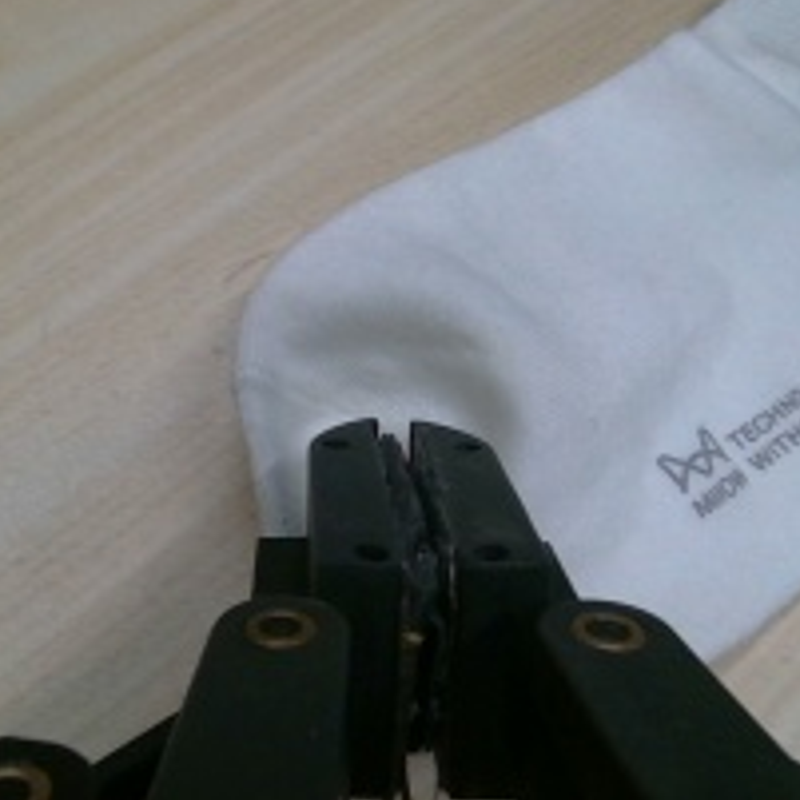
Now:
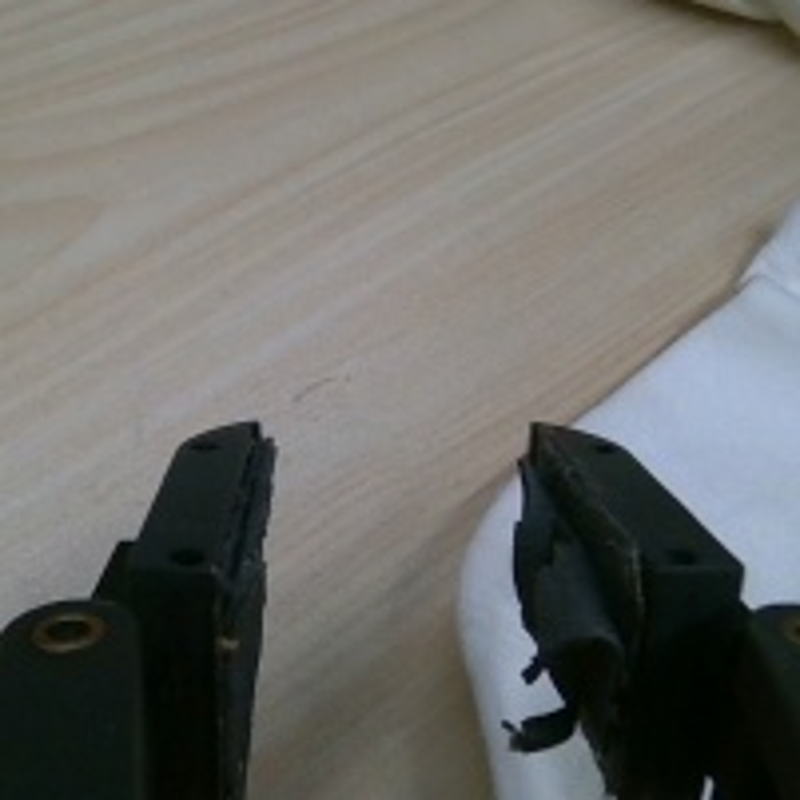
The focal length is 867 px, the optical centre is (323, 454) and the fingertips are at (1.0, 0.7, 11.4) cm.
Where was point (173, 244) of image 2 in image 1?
[81, 104]
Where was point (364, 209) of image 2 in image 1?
[309, 49]
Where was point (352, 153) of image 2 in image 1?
out of view
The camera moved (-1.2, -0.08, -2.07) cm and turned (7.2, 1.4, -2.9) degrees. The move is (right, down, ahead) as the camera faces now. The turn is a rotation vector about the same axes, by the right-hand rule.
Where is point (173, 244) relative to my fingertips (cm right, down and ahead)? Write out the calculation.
In image 1: (81, 104)
Lens distortion: small
Corrected for the turn = (81, 104) rotated by (-7.2, -1.4, 2.9) degrees = (83, 212)
Parallax in x = 83 - 173 = -90 px
Pixels from centre = 83 - 323 = -240 px
Depth = (focal length * move right - pixels from centre * move ahead) / parallax = (867 * (-1.2) - (-240) * (-2.07)) / (-90) = (-1040.4 - 496.8) / (-90) = -1537.2 / (-90) = 17.1 cm
Right of the camera = (x - centre x) * depth / focal length = (173 - 323) * 17.1 / 867 = -3.0 cm
Down from the camera = (y - centre y) * depth / focal length = (244 - 454) * 17.1 / 867 = -4.1 cm
Offset = (right, down, depth) - fingertips = (-3.0, -4.1, 17.1) - (1.0, 0.7, 11.4) = (-4.0, -4.8, 5.7) cm
Between the fingers? no
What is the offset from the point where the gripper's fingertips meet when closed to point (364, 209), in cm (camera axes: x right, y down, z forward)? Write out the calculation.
In image 1: (309, 49)
Lens distortion: small
Corrected for the turn = (309, 49) rotated by (-7.2, -1.4, 2.9) degrees = (306, 174)
Parallax in x = 306 - 364 = -58 px
Pixels from centre = 306 - 323 = -17 px
Depth = (focal length * move right - pixels from centre * move ahead) / parallax = (867 * (-1.2) - (-17) * (-2.07)) / (-58) = (-1040.4 - 35.19) / (-58) = -1075.59 / (-58) = 18.5 cm
Right of the camera = (x - centre x) * depth / focal length = (364 - 323) * 18.5 / 867 = 0.9 cm
Down from the camera = (y - centre y) * depth / focal length = (209 - 454) * 18.5 / 867 = -5.2 cm
Offset = (right, down, depth) - fingertips = (0.9, -5.2, 18.5) - (1.0, 0.7, 11.4) = (-0.1, -5.9, 7.1) cm
Between the fingers? no
